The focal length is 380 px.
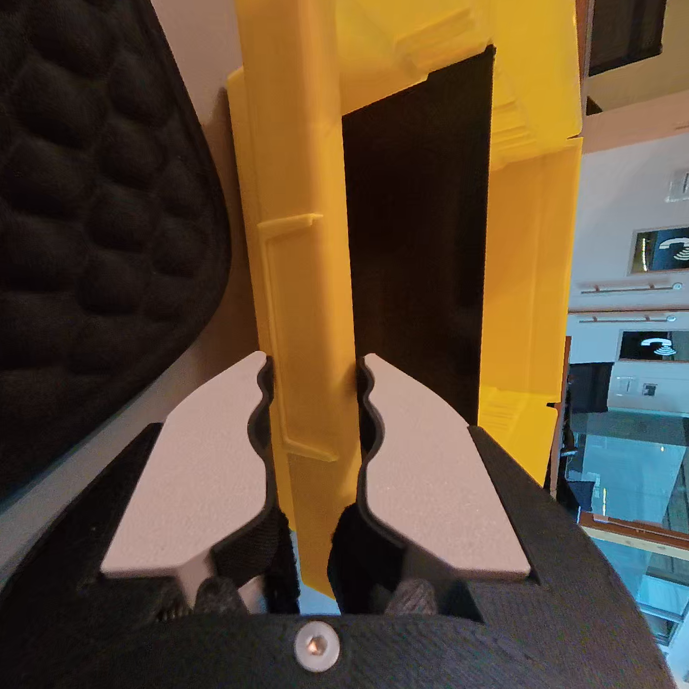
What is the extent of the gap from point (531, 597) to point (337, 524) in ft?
0.278

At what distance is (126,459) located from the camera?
0.077 metres

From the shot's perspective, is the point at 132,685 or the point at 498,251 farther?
the point at 498,251

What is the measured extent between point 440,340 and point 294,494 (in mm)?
95

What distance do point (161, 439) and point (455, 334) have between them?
133 millimetres

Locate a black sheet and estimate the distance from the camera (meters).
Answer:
(418, 241), 0.179 meters

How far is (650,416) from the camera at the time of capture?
4998mm

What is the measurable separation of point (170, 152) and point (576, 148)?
31.3 cm

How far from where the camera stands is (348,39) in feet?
0.441

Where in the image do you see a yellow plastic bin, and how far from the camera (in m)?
(294, 231), 0.118 m

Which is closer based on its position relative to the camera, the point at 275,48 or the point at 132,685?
the point at 132,685

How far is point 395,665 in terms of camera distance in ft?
0.147

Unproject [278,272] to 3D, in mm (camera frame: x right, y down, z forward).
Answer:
(-22, -22, 124)

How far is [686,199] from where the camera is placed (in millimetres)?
3864

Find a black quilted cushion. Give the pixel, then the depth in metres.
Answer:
[7,221], 0.073 metres

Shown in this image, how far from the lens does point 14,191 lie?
0.245ft

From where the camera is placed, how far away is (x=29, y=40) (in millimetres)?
78

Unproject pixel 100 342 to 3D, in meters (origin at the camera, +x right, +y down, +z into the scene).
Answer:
(-0.059, 0.000, 0.088)

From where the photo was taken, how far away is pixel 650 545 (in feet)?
12.047

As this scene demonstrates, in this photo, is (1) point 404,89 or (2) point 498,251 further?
(2) point 498,251
